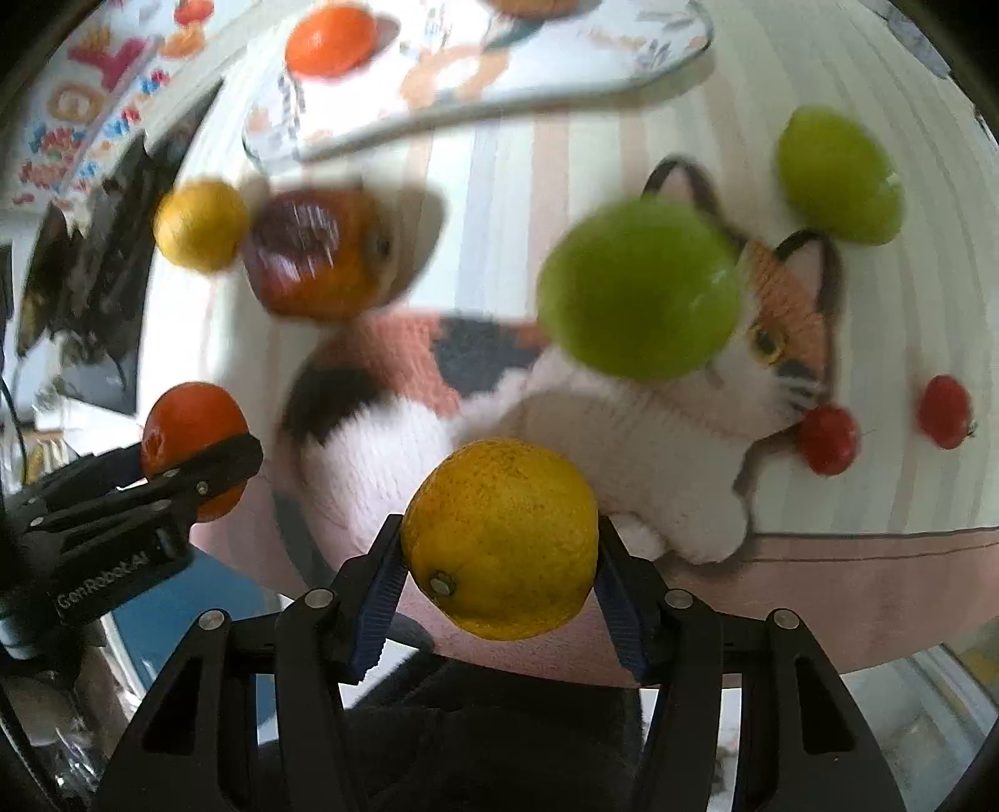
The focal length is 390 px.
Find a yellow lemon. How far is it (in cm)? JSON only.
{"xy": [500, 536], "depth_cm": 8.4}
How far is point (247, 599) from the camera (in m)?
0.96
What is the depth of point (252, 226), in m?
0.11
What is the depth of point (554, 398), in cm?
14.5
